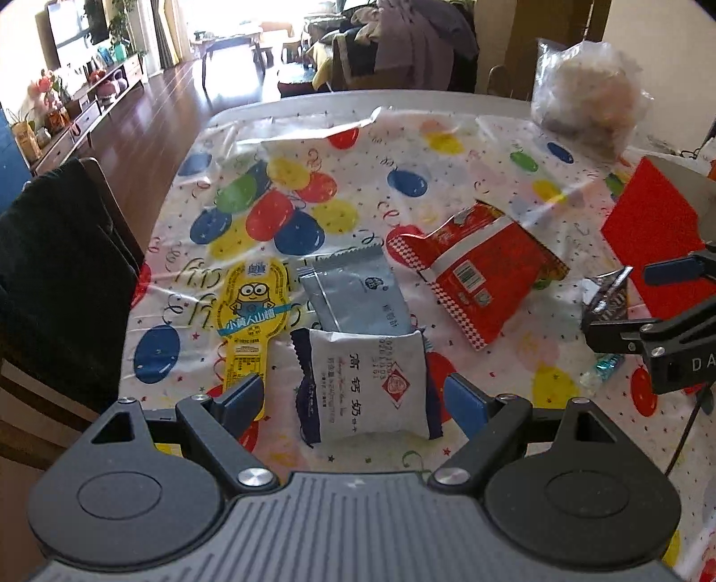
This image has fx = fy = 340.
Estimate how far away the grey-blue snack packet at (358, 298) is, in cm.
21.3
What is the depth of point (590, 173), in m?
0.365
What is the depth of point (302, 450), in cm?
17.2
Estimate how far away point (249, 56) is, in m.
2.717
